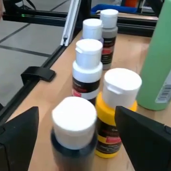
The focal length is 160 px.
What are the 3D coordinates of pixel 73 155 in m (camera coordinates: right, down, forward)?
(-0.008, 0.045, 0.100)

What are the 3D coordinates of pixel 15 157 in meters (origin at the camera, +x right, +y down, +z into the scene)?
(-0.030, 0.032, 0.064)

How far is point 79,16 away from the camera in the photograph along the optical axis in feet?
1.330

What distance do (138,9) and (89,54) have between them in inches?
80.77

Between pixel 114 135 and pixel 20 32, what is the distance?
278.2 centimetres

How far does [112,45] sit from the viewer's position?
0.269m

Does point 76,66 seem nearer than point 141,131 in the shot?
No

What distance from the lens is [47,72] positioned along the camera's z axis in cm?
27.3

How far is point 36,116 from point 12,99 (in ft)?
0.520

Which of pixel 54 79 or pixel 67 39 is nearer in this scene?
pixel 54 79

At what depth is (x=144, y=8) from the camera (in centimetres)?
185.1

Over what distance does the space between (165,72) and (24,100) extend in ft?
0.623

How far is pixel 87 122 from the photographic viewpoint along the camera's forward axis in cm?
9.1

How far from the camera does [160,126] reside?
7.9cm

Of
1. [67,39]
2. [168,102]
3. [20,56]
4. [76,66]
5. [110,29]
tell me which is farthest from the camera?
[20,56]

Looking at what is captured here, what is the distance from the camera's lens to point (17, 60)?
6.096ft

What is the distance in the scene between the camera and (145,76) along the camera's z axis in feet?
0.691
